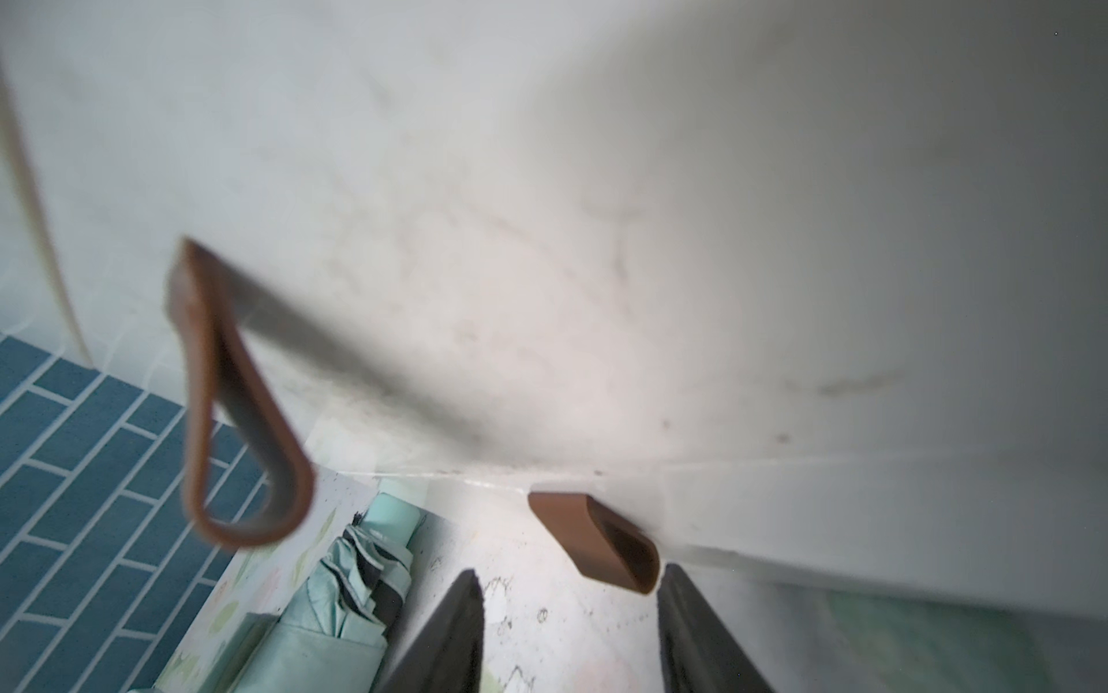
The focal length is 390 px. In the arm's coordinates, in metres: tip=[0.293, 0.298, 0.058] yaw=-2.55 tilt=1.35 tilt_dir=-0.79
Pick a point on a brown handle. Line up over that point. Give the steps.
Brown handle: pixel (221, 369)
Spot straight below the gripper: (561, 581)
Offset right in the image ~ 0.006 m (measured in the arm's xy plane; from this camera angle, the point appears left of the landing spot)
Offset up in the image ~ 0.002 m
Image right, in the arm's axes = (cos(yaw), sin(yaw)) = (cos(-2.55), sin(-2.55)) = (-0.830, -0.558)
Image up, in the arm's axes = (-sin(yaw), cos(yaw)) = (0.558, -0.830)
Move = offset right * image right + offset up * image up = 0.006 * (-0.830, -0.558) + 0.002 * (0.558, -0.830) = (-0.004, -0.005) m
Target = tip + move = (0.293, 0.298) + (-0.004, -0.005) = (0.289, 0.293) m
Distance to move = sqrt((-0.004)**2 + (-0.005)**2) = 0.006 m
Lined up before moving (within 0.02 m)? 0.006 < 0.02, so yes
